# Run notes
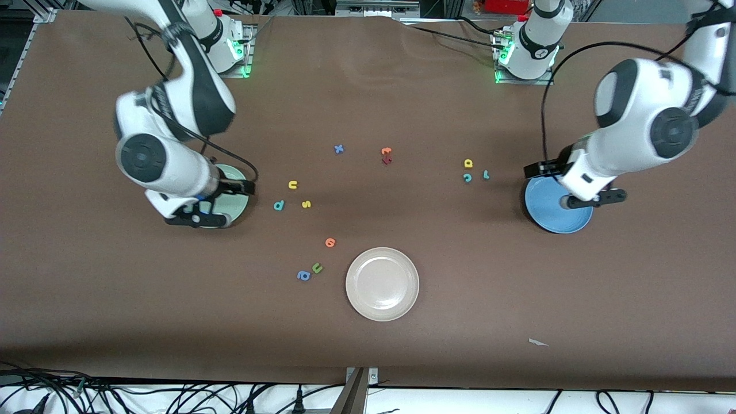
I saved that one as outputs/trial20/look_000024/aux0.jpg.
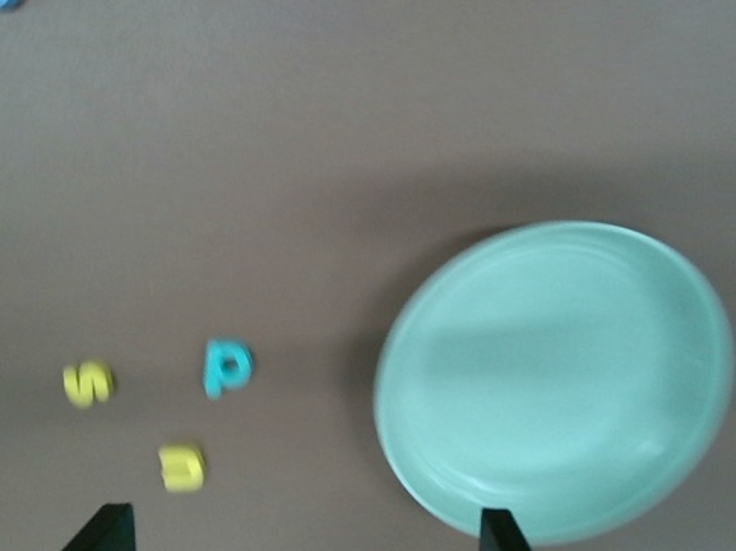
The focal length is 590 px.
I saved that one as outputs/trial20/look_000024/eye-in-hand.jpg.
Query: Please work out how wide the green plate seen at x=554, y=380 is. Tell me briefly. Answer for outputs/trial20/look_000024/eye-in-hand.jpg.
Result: It measures about 8 inches.
